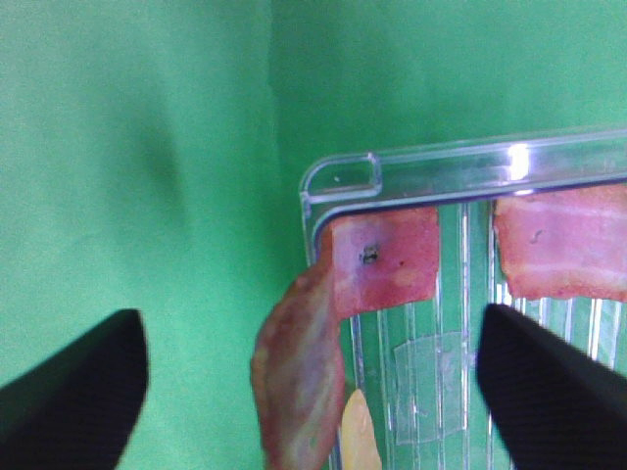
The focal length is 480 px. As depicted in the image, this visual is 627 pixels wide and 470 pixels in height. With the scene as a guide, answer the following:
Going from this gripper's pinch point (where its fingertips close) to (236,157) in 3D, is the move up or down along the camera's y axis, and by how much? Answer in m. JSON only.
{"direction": "up", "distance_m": 0.052}

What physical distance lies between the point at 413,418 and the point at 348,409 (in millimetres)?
36

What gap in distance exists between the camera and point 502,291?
0.196 meters

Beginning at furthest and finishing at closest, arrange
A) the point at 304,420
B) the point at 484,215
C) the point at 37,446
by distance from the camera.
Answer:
the point at 484,215 > the point at 304,420 > the point at 37,446

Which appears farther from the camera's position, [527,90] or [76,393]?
[527,90]

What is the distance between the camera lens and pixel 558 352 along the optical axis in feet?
0.304

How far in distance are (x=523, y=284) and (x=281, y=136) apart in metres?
0.107

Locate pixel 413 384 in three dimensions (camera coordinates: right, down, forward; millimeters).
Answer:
(43, 72, 205)

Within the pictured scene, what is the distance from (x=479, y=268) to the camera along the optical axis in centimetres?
19.2

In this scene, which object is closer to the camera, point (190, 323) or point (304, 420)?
point (304, 420)

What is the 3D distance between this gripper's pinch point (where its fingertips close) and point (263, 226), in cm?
6.7

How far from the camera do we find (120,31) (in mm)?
157

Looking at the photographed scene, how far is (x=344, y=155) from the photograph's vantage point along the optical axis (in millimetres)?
175

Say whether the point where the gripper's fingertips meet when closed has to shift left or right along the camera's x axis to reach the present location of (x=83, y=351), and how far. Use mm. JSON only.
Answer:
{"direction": "left", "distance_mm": 44}

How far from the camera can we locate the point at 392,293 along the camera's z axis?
0.609 feet

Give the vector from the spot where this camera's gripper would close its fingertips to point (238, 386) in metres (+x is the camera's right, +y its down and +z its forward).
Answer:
(-0.030, 0.039, 0.077)

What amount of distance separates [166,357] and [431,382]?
0.360 feet

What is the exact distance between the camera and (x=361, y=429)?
201 millimetres

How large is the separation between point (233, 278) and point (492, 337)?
0.101 metres

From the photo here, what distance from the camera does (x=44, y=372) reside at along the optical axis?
87 millimetres

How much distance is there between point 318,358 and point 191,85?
4.00 inches

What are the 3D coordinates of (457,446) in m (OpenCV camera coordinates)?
(0.064, 0.103, 0.216)

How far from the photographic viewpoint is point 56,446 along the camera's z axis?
3.22 inches

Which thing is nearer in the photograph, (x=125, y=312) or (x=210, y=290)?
(x=125, y=312)

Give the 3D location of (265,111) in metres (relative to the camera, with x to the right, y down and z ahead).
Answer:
(-0.016, -0.036, 0.168)

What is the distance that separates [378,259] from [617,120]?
102mm

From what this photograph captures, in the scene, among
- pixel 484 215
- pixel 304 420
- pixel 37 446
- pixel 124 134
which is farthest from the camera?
pixel 484 215
